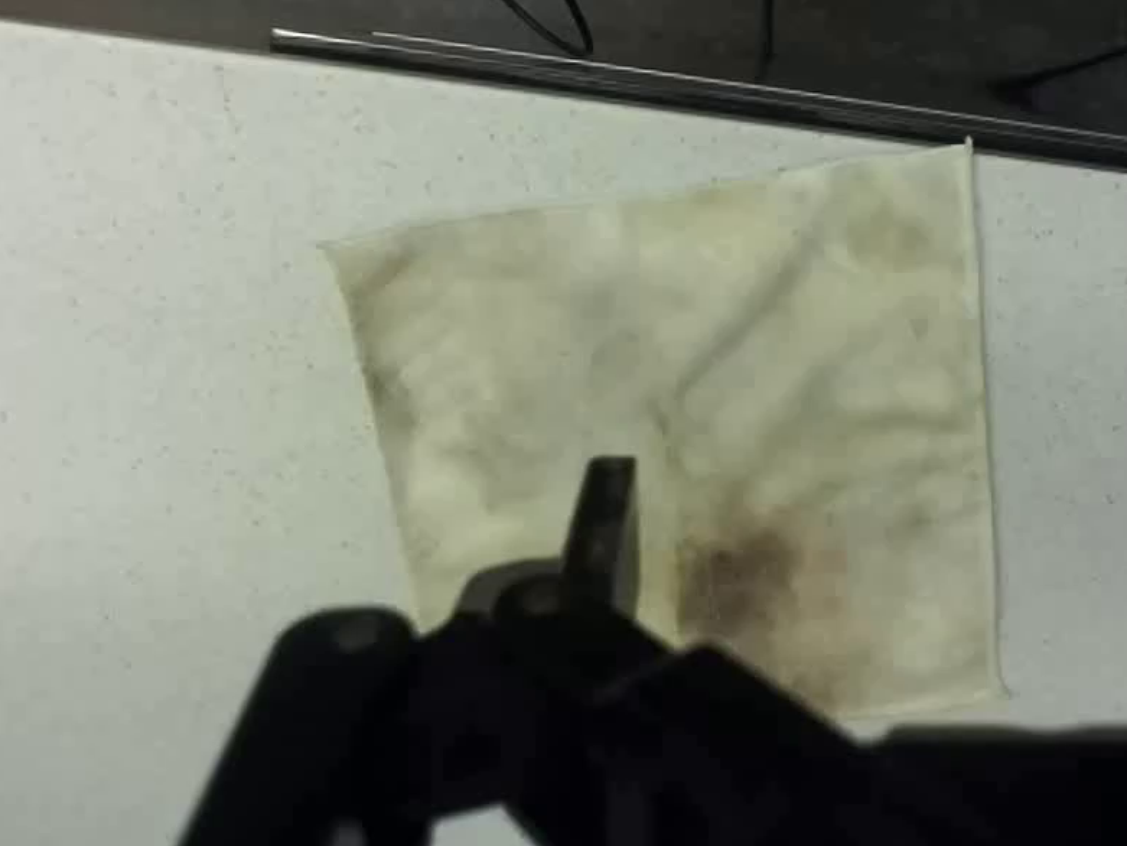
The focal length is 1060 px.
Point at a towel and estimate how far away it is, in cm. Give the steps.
Location: (710, 339)
Opposite edges: (391, 506), (990, 420)
Span in pixels = √((990 − 391)² + (506 − 420)²) = 605 px
Physical span ≈ 29.3 cm
Distance from the camera = focal length × physical span ÷ span in pixels = 1060 × 29.3 ÷ 605 = 51.3 cm
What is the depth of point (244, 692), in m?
0.552
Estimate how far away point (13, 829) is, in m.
0.578
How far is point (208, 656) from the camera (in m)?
0.546
